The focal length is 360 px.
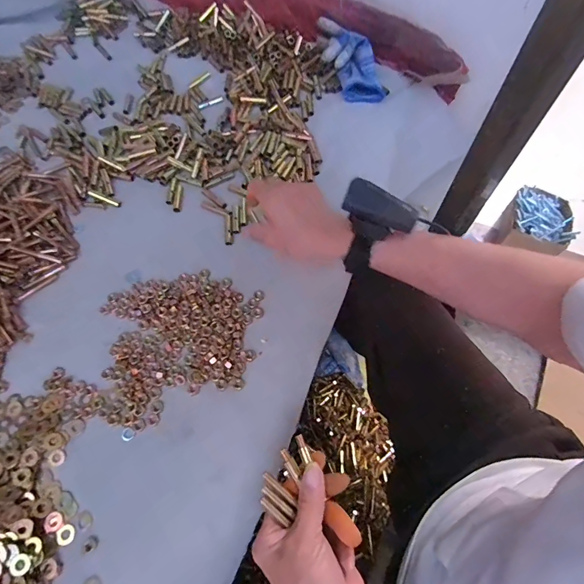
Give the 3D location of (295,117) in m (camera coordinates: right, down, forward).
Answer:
(0.005, -0.280, 0.588)

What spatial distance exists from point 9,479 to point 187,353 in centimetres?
21.1

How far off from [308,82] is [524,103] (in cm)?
41.1

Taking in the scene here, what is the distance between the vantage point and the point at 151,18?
0.776 m

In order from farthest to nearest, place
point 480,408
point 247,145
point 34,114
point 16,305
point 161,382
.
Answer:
point 34,114, point 247,145, point 480,408, point 16,305, point 161,382

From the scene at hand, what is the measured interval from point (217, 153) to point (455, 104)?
0.444m

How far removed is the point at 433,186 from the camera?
78.7 cm

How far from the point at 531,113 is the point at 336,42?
39.5 cm

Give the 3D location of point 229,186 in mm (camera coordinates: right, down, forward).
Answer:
(-91, -153, 531)

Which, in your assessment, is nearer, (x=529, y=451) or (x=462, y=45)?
(x=529, y=451)

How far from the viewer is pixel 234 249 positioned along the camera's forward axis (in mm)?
482

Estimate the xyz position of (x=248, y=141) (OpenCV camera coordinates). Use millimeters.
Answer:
(-68, -238, 576)

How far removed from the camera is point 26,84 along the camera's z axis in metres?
0.664

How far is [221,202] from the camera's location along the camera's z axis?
0.518 m

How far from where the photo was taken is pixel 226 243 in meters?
0.488

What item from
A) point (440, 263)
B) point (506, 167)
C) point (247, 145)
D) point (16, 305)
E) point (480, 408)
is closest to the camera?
point (440, 263)

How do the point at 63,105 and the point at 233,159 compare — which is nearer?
the point at 233,159

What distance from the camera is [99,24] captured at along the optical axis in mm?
745

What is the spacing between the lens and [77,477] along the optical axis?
0.373 metres

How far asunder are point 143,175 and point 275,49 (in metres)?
0.351

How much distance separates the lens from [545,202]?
97.4 centimetres

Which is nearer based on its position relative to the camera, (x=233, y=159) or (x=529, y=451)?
(x=529, y=451)

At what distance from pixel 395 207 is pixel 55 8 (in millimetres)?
899
